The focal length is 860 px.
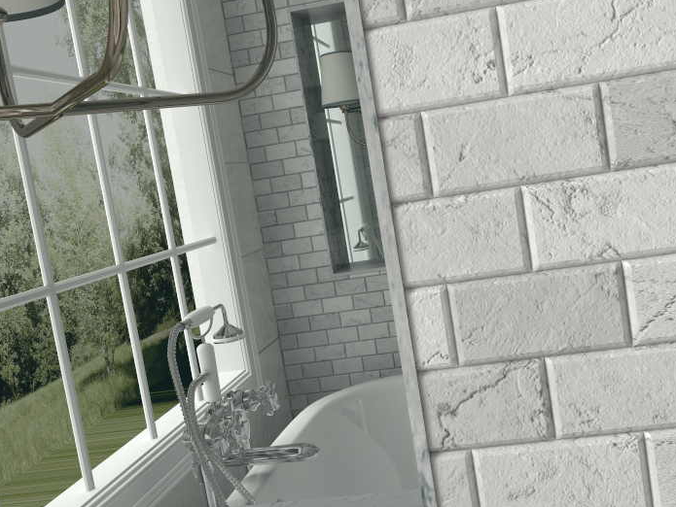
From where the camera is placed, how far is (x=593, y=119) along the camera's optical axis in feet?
2.05

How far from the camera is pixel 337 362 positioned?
877 millimetres

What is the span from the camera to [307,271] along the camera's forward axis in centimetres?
87

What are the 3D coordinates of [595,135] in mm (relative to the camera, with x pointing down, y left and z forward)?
(-87, -190, 627)

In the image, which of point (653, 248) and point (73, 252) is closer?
point (653, 248)

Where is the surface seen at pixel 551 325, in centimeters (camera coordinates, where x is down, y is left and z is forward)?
(6, -16, 65)

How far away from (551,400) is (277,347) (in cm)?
32

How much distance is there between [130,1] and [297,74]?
0.18m

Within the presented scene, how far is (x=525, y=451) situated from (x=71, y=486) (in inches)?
20.9

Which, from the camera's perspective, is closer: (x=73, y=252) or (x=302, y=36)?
(x=302, y=36)

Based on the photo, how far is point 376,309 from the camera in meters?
0.86

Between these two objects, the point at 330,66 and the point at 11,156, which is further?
the point at 11,156

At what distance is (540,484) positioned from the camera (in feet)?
2.18

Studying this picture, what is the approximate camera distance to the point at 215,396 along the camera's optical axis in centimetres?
91

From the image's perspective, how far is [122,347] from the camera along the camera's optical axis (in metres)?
0.92

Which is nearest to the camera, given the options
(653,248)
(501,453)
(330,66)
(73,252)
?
(653,248)

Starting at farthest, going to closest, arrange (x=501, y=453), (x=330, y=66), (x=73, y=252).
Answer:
(x=73, y=252), (x=330, y=66), (x=501, y=453)

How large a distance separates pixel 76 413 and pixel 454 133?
0.54 meters

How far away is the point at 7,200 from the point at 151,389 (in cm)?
25

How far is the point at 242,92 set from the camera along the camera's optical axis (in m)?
0.86

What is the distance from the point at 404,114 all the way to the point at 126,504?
55cm

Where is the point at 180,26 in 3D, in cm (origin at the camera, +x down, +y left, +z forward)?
(-23, 16, 87)

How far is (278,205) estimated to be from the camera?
870 mm
